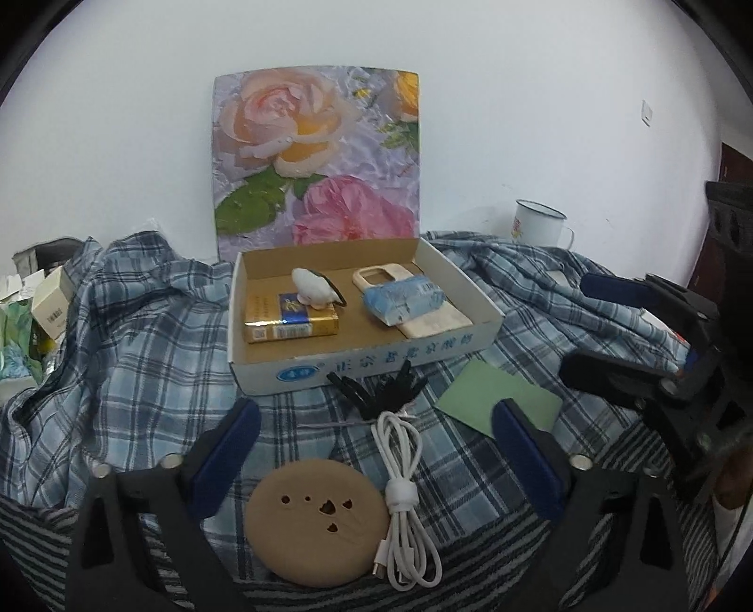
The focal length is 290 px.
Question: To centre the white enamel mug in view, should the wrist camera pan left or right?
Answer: Right.

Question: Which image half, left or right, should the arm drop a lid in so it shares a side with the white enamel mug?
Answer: Right.

